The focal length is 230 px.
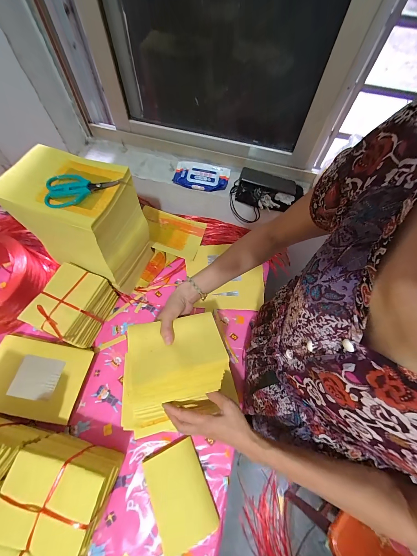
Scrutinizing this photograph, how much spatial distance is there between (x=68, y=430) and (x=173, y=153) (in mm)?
811

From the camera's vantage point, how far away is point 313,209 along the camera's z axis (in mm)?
325

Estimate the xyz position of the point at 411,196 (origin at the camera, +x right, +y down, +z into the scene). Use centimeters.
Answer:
(17.1, -6.9, 19.3)

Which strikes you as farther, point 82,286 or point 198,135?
point 198,135

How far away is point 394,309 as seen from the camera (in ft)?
0.590

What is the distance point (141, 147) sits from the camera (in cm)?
74.8

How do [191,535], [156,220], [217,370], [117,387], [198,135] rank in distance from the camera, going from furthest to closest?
[156,220] → [198,135] → [117,387] → [191,535] → [217,370]

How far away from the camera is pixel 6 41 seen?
0.536 metres

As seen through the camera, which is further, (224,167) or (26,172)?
(224,167)

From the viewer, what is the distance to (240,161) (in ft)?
2.241

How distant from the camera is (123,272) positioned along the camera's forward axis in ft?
1.905

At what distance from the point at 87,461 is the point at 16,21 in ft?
3.287

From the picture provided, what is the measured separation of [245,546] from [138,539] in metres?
0.881

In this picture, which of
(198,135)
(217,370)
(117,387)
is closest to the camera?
(217,370)

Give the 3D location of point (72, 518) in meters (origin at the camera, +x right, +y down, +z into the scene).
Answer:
(-0.223, 0.395, 0.374)

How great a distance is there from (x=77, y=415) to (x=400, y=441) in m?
0.623

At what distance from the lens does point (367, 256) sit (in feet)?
0.716

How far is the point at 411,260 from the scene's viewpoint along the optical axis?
0.176m

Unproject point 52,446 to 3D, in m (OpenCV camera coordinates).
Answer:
(-0.306, 0.330, 0.447)

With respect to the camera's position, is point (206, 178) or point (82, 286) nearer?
point (82, 286)

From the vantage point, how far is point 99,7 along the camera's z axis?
596 millimetres

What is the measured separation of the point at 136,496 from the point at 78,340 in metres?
0.360

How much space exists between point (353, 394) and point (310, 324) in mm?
79
